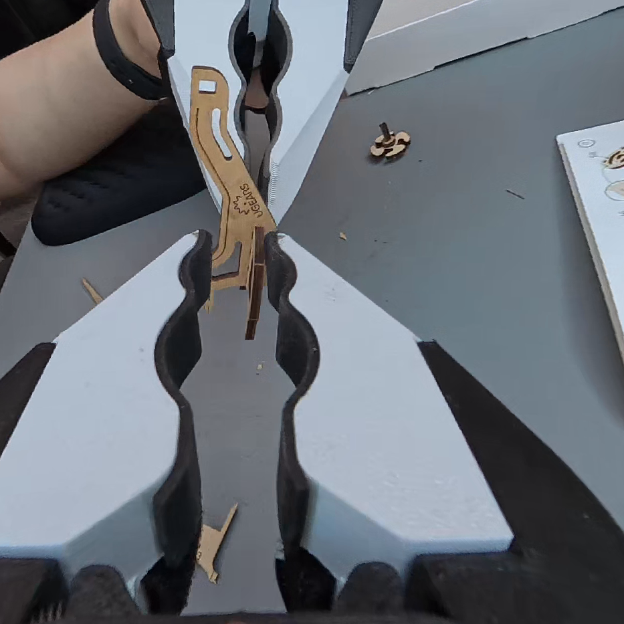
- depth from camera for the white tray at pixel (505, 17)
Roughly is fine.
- The depth is 32 cm.
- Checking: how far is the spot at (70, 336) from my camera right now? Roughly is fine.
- The camera is 9 cm from the spot at (70, 336).
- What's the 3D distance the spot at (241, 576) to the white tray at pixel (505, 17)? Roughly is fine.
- Close to 32 cm.
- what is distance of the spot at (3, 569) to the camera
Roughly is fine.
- Roughly 6 cm from the viewpoint.
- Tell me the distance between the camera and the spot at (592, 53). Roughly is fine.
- 30 cm, roughly.
